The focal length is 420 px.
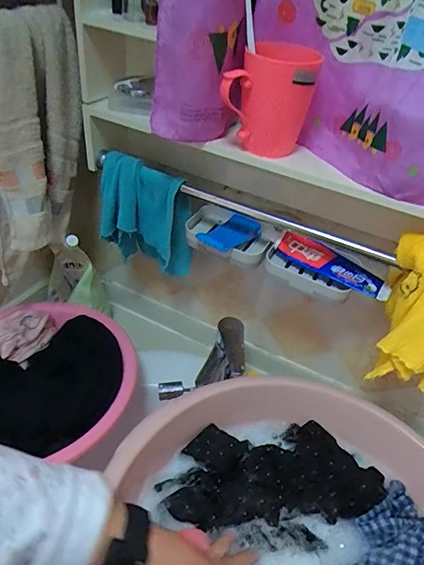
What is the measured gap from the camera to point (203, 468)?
0.556 metres

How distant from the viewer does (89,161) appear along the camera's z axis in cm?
64.1

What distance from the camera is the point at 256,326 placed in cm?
80.2

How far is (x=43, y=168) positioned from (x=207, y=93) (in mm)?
255

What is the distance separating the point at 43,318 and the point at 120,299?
0.719 ft

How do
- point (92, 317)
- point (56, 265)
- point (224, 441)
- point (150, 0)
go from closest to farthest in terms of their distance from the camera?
point (150, 0) → point (224, 441) → point (92, 317) → point (56, 265)

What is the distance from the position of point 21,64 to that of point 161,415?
43.9 centimetres

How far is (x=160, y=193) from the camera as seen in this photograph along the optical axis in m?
0.630

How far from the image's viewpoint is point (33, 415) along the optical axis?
663 mm

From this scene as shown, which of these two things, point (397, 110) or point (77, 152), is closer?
point (397, 110)

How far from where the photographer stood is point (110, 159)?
0.634 meters

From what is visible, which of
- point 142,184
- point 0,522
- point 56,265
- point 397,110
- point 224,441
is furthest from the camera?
point 56,265

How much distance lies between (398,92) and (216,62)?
19.5cm

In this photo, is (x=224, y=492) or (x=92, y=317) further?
(x=92, y=317)

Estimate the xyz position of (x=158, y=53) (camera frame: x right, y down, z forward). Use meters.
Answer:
(-0.059, -0.252, 0.465)

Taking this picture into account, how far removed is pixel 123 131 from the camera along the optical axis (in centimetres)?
60.6

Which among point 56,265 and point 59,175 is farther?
point 56,265

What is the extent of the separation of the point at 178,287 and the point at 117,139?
0.317m

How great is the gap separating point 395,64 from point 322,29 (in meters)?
0.096

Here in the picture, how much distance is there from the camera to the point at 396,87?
43.3 cm

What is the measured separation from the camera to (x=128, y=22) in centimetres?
52.6

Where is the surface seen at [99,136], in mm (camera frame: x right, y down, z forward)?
(-163, -212, 613)

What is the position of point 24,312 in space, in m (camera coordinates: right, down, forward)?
(-0.326, 0.052, 0.733)
